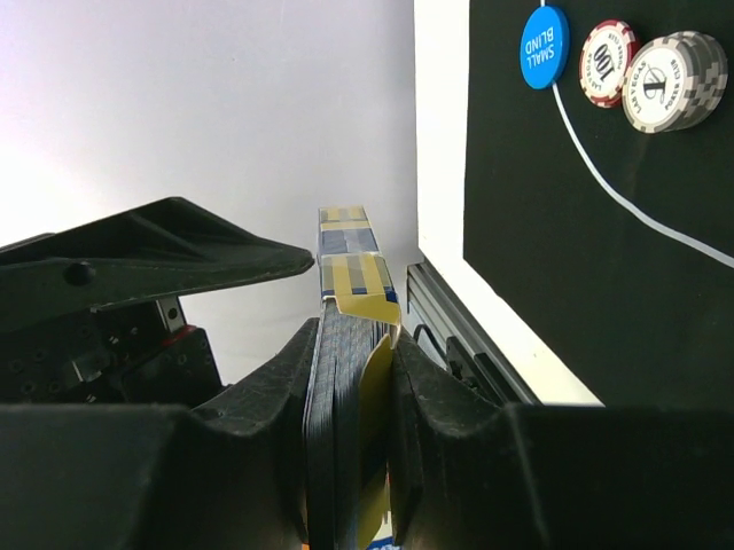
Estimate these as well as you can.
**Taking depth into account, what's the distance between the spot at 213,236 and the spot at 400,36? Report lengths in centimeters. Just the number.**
49.7

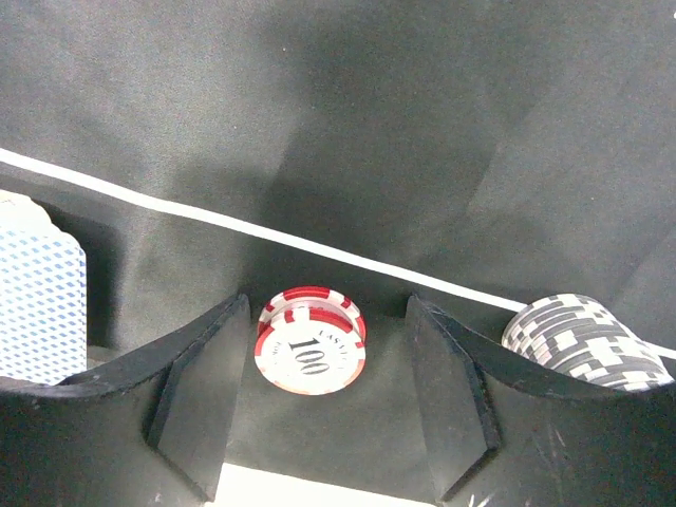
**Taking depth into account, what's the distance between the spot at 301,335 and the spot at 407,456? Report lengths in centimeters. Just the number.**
10.0

